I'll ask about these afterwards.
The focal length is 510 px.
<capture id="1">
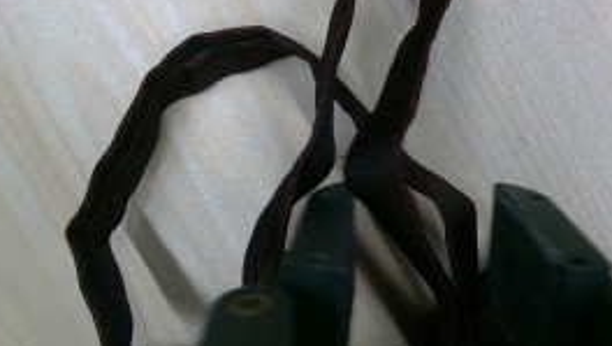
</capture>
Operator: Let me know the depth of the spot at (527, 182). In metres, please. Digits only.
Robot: 0.120
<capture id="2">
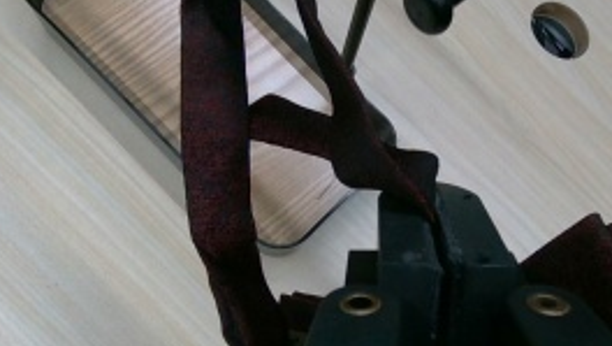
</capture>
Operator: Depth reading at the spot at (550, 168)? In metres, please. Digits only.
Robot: 0.321
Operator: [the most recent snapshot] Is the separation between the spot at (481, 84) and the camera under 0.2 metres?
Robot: No.
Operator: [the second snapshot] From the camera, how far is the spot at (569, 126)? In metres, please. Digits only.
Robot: 0.334
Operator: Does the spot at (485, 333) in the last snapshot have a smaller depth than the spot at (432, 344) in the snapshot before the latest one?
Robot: Yes.
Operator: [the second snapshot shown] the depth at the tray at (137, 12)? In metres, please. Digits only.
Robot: 0.309
